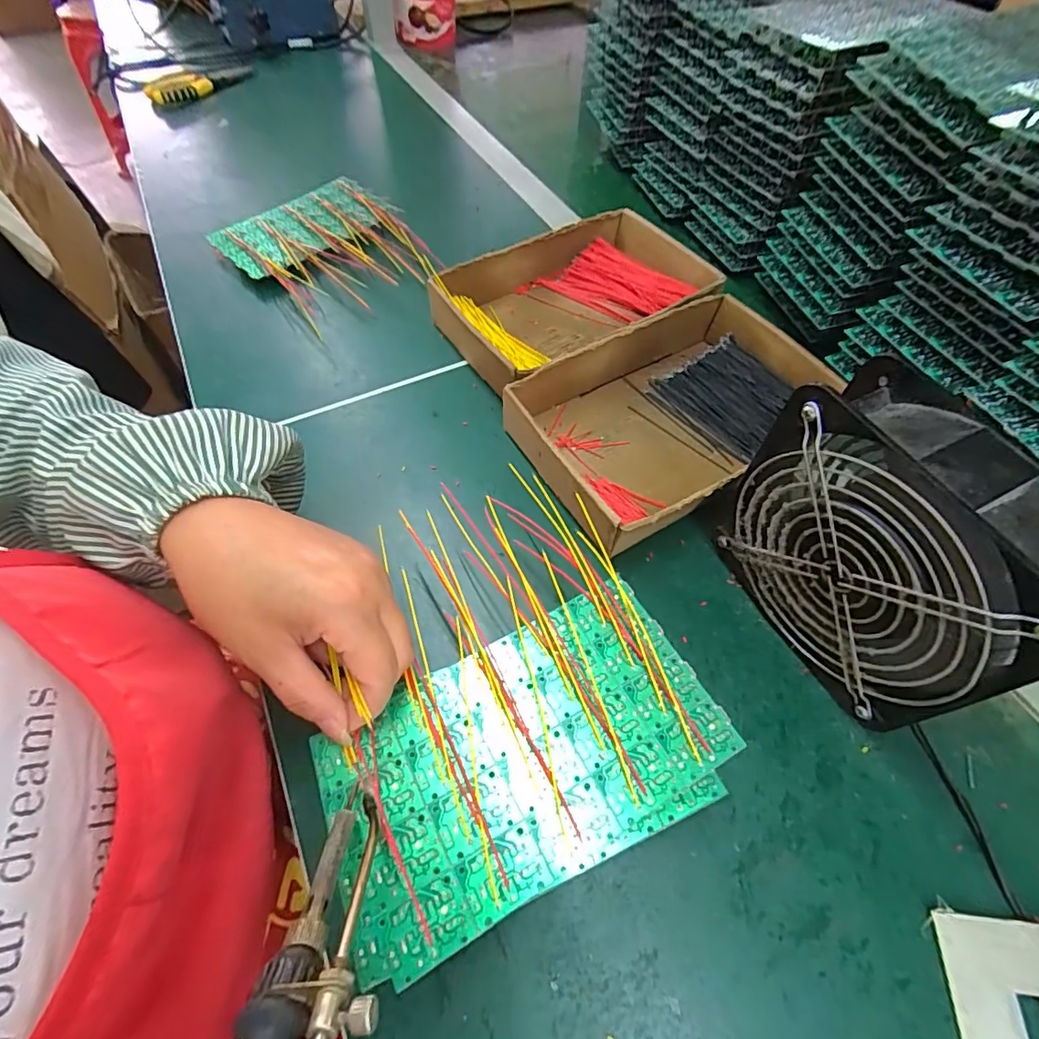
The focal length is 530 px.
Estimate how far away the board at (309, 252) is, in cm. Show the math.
Edges: (208, 237), (440, 265)
Actual span ≈ 24.7 cm
Apparent span = √((440 - 208)² + (265 - 237)²) = 234 px
Distance from the camera = focal length × actual span / apparent span = 530 × 24.7 / 234 = 55.9 cm
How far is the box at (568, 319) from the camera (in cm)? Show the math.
Edges: (449, 342), (672, 236)
Actual span ≈ 22.9 cm
Apparent span = √((672 - 449)² + (342 - 236)²) = 247 px
Distance from the camera = focal length × actual span / apparent span = 530 × 22.9 / 247 = 49.1 cm
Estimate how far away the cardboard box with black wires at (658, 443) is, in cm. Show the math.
Edges: (547, 485), (773, 324)
Actual span ≈ 21.8 cm
Apparent span = √((773 - 547)² + (485 - 324)²) = 277 px
Distance from the camera = focal length × actual span / apparent span = 530 × 21.8 / 277 = 41.7 cm
